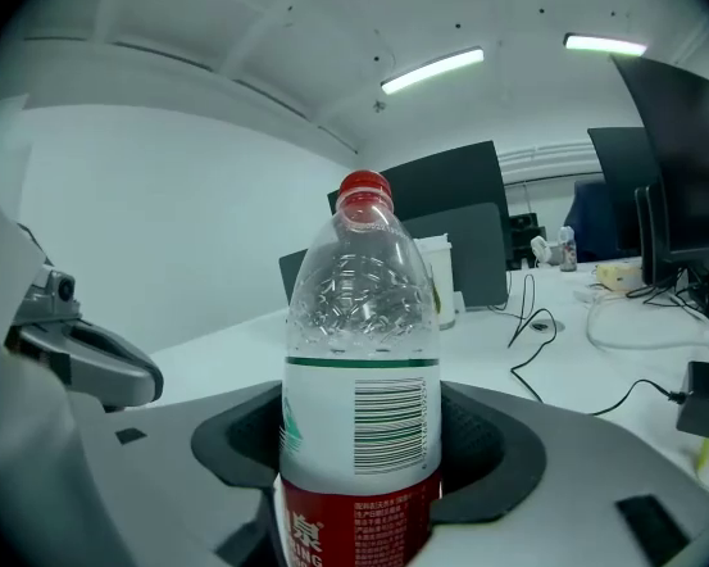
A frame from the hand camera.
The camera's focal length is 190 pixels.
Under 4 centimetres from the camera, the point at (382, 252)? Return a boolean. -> False
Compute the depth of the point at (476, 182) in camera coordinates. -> 47.5 centimetres.
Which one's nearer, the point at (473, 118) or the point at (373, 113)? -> The point at (473, 118).
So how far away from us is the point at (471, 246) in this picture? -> 40.4 centimetres.
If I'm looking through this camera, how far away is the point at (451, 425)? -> 5.9 centimetres.
